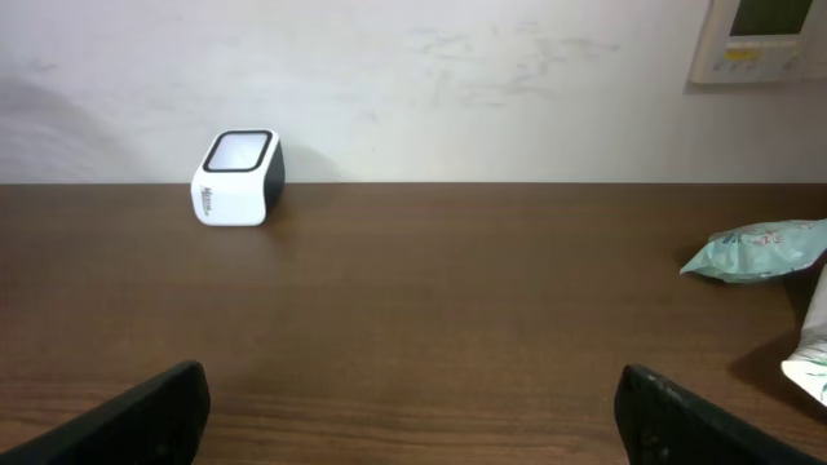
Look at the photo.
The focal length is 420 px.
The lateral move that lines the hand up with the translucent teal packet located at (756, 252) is 0.315 metres to the right.
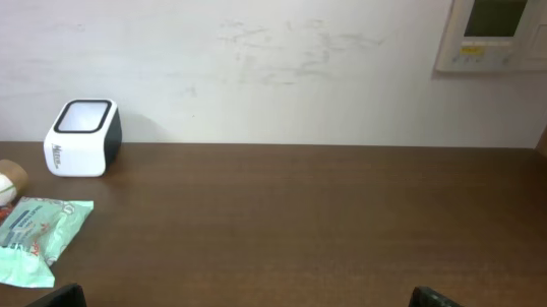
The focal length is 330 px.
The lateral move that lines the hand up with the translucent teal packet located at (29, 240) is 0.208 metres to the left.
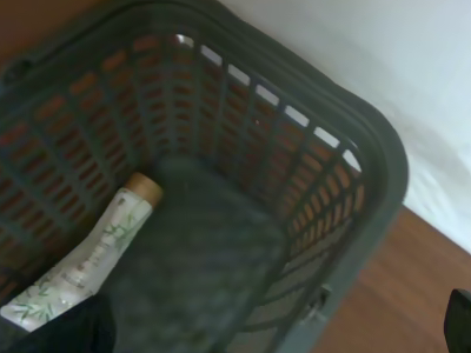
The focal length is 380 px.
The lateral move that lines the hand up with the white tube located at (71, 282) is 0.232 metres to the left.
